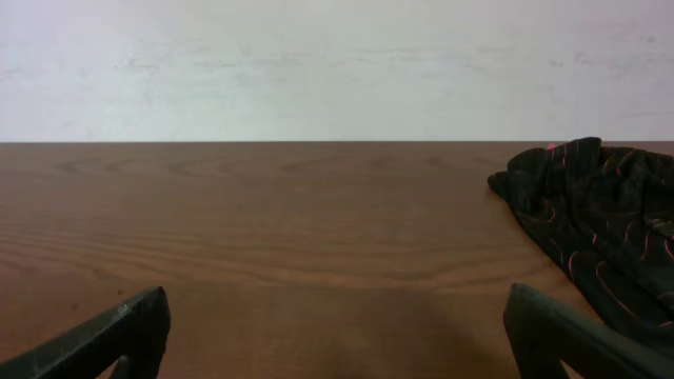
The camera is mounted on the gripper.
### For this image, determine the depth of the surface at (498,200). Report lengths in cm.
roughly 43.3cm

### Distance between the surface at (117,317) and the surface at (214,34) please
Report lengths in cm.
roughly 54.7cm

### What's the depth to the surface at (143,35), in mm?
roughly 541mm

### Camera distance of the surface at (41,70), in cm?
roughly 58.9cm

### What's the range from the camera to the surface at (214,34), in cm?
roughly 53.1cm

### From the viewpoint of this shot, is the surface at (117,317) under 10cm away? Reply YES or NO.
YES

